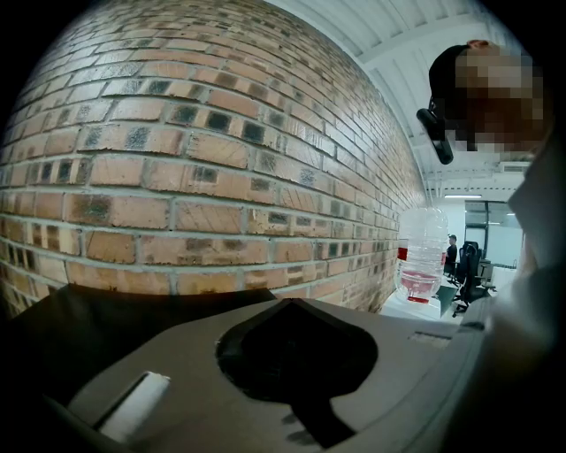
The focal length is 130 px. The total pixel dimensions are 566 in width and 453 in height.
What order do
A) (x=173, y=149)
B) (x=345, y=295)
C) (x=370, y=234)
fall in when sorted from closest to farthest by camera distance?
(x=173, y=149) → (x=345, y=295) → (x=370, y=234)

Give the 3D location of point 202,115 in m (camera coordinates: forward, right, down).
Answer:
(0.180, -0.158, -0.209)

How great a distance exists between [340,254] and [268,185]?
311 millimetres

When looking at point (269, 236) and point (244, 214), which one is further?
point (269, 236)

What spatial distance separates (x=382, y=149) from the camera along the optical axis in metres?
0.609

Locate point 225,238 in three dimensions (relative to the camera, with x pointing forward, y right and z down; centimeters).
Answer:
(22.6, -10.9, 2.1)

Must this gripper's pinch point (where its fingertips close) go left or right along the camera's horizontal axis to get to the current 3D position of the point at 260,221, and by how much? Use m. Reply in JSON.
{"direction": "left", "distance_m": 0.060}

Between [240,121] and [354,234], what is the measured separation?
0.470 m

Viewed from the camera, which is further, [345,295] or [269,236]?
[345,295]

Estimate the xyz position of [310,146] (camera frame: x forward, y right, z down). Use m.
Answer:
(0.319, 0.064, -0.214)

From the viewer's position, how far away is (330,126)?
35.9 centimetres

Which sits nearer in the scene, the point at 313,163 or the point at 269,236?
the point at 269,236

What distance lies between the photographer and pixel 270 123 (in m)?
0.254

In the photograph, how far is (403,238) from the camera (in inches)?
20.93

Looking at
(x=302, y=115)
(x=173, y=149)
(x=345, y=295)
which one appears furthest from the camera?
(x=345, y=295)

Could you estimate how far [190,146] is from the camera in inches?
7.09

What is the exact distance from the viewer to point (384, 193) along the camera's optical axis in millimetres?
606

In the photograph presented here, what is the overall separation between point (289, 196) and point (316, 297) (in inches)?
11.68

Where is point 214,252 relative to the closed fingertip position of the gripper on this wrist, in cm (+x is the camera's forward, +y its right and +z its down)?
(10.7, -13.6, -0.8)

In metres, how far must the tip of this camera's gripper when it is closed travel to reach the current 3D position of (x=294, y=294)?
0.240

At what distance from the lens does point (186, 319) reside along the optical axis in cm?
13.4

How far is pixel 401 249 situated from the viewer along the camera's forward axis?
528mm

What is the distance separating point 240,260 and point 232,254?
2.1 cm

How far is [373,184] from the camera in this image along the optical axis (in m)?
0.529

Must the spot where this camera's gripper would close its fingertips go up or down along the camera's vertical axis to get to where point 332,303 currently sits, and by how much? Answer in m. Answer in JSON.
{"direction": "down", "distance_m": 0.210}

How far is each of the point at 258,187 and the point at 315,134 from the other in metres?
0.239

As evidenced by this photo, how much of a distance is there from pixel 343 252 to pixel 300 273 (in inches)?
7.22
